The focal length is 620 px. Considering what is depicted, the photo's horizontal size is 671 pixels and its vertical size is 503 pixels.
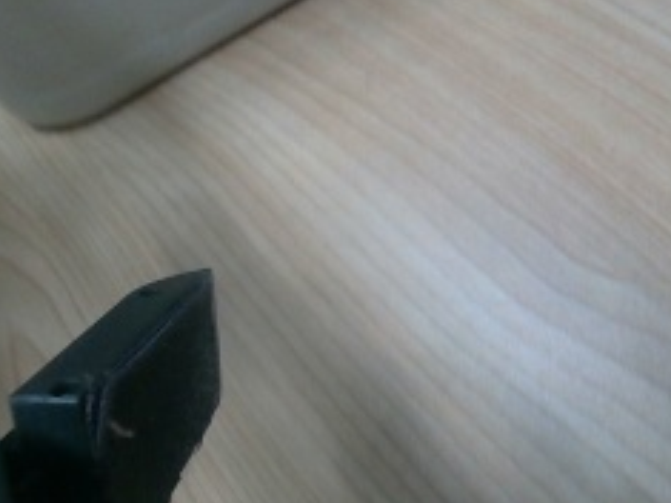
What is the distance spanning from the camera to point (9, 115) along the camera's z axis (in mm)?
249

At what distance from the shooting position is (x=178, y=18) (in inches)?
8.89

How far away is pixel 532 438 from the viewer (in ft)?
0.42

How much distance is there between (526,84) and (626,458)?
119 mm

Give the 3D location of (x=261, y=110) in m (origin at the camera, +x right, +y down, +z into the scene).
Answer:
(-0.024, -0.048, 0.216)

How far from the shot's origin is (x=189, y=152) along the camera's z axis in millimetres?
212

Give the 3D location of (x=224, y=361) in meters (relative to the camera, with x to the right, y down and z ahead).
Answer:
(-0.028, 0.028, 0.160)

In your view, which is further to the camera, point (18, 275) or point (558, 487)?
point (18, 275)

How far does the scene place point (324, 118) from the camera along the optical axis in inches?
8.11

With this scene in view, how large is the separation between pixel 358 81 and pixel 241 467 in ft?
0.43

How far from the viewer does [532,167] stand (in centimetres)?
17.3

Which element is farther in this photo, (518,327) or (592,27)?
(592,27)

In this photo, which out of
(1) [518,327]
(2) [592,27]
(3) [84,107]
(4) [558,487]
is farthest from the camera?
(3) [84,107]

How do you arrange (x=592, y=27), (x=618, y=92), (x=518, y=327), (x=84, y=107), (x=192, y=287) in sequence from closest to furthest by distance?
(x=192, y=287), (x=518, y=327), (x=618, y=92), (x=592, y=27), (x=84, y=107)

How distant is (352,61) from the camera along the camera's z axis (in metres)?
0.22

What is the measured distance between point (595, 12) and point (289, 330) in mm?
149

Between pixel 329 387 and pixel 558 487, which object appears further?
pixel 329 387

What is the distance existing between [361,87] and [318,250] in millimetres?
67

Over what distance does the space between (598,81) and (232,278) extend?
0.12 m

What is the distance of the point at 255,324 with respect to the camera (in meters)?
0.17

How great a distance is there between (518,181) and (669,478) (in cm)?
8.6

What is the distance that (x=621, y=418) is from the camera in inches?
4.96

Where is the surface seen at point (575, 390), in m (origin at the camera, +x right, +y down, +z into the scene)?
(0.053, 0.031, 0.132)
